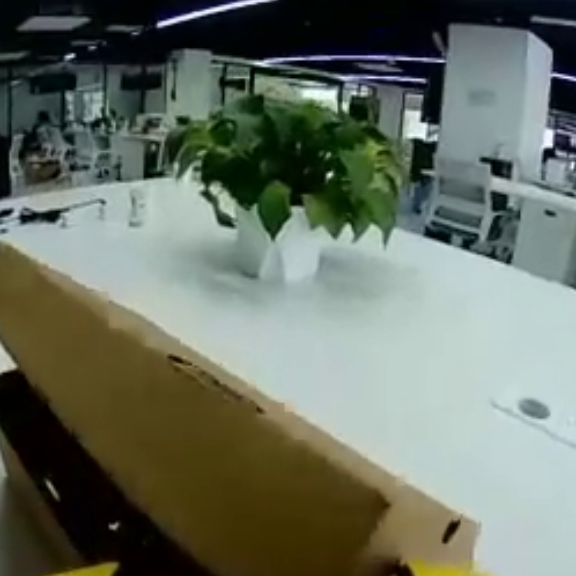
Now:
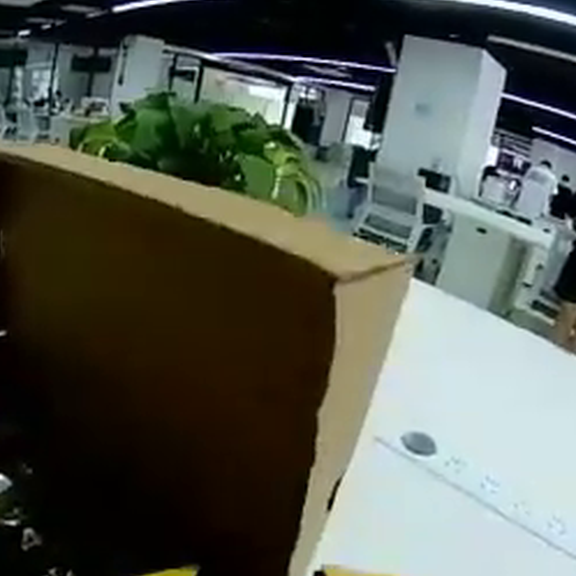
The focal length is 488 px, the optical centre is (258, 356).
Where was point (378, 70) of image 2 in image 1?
[427, 62]
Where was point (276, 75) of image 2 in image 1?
[327, 75]
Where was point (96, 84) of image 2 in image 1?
[148, 101]
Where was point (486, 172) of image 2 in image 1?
[546, 154]
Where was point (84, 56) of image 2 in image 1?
[133, 75]
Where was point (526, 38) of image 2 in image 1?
[568, 15]
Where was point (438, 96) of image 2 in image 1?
[490, 81]
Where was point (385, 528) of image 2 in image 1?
[515, 484]
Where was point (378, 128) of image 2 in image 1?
[435, 119]
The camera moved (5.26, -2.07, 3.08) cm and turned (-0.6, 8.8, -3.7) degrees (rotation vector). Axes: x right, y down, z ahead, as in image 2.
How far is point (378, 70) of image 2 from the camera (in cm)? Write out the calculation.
Match in image 1: (427, 62)
Lens distortion: too large to triangulate
Estimated depth ≈ 532.9 cm
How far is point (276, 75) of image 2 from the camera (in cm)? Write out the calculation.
Match in image 1: (327, 75)
Lens distortion: too large to triangulate
Estimated depth ≈ 554.3 cm
